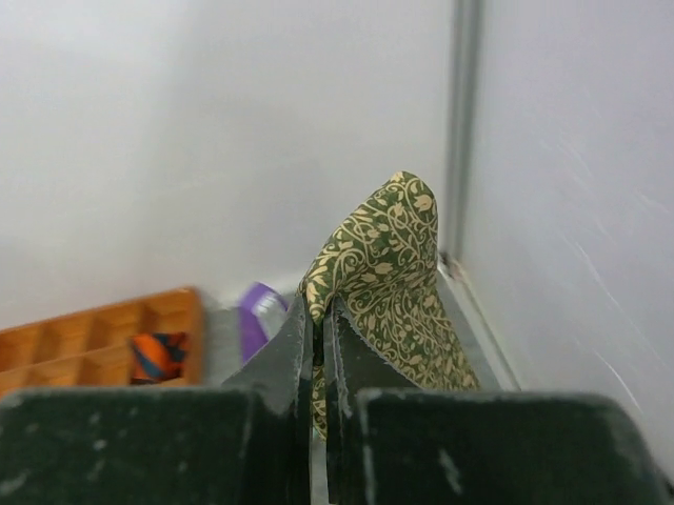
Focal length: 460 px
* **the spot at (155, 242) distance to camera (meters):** 0.68
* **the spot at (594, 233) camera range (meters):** 0.41
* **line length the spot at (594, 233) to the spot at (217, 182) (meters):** 0.46
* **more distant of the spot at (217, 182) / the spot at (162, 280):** spot at (162, 280)
